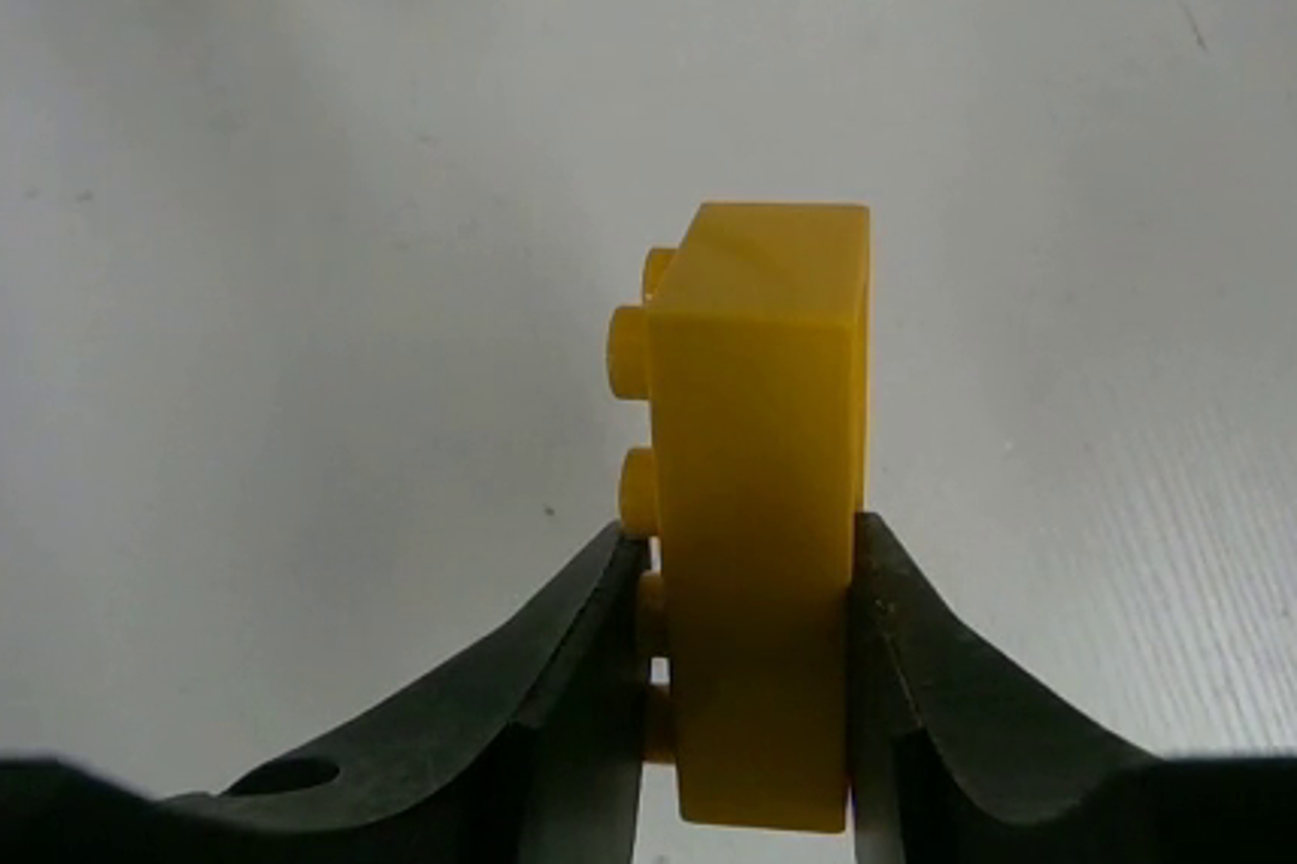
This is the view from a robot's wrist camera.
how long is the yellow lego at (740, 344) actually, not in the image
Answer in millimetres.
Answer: 69 millimetres.
